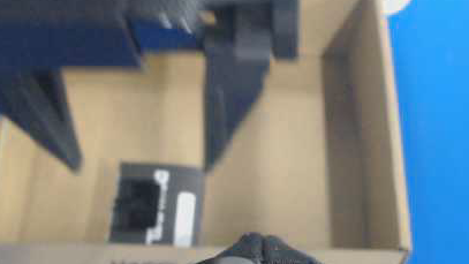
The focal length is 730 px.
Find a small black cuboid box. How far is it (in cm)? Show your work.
Location: (158, 205)
Edges: (114, 201), (201, 207)
Size in the image = √((201 - 114)² + (207 - 201)²) = 87 px
Physical size ≈ 4.8 cm
Distance from the camera = focal length · physical size / size in the image = 730 · 4.8 / 87 = 40.3 cm
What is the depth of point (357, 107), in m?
0.469
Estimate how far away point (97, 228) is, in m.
0.409
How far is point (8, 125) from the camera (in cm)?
37.0
